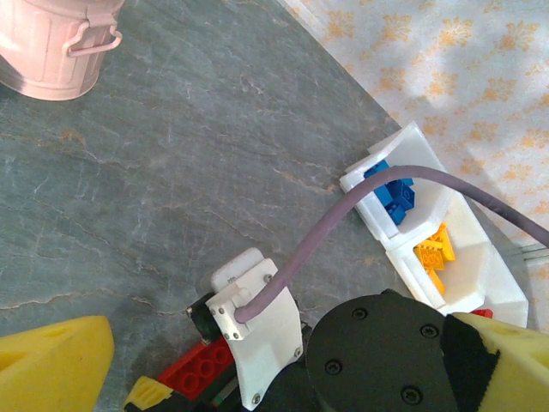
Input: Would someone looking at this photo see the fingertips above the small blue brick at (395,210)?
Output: No.
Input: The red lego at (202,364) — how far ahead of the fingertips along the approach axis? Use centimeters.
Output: 11.5 cm.
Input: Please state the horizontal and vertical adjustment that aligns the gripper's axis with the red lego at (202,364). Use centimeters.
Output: 5.6 cm left, 15.6 cm down.
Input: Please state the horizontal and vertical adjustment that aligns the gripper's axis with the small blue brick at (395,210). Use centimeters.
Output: 17.7 cm right, 14.7 cm down.
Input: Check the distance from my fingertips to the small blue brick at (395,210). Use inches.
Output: 17.3 in.
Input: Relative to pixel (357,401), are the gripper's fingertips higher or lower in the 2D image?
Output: Higher.
